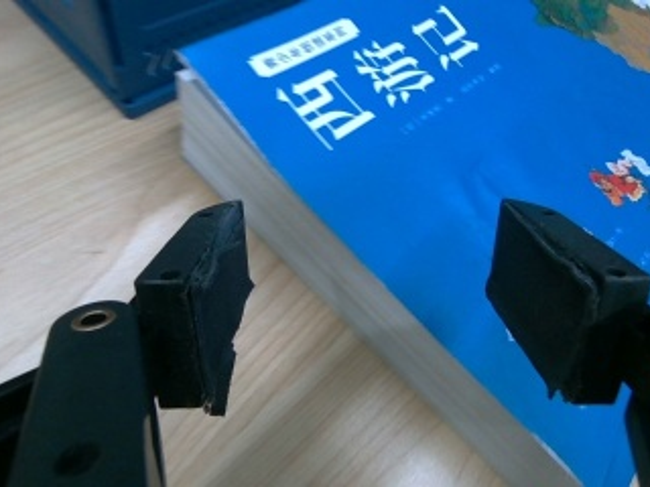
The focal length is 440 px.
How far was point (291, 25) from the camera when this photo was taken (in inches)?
6.24

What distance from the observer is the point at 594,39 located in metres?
0.204

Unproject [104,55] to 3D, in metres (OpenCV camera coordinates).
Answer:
(-0.077, -0.066, 0.156)

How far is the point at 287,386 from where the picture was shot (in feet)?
0.462

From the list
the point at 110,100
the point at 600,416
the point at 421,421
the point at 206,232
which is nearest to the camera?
the point at 206,232

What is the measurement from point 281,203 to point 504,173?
8.1 cm

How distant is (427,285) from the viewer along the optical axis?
129mm

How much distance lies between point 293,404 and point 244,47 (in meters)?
0.118

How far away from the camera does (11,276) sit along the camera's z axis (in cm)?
14.1

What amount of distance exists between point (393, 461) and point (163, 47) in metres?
0.166

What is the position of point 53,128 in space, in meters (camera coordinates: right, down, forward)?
(-0.102, -0.043, 0.170)

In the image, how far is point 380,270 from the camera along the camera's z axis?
0.419ft

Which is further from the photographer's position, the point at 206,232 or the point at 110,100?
the point at 110,100

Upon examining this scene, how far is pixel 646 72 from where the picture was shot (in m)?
0.203

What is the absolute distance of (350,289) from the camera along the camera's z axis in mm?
140

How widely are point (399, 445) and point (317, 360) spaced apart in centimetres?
3.7

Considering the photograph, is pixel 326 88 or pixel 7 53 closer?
pixel 326 88

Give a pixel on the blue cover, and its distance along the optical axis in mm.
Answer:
(478, 153), 158 mm
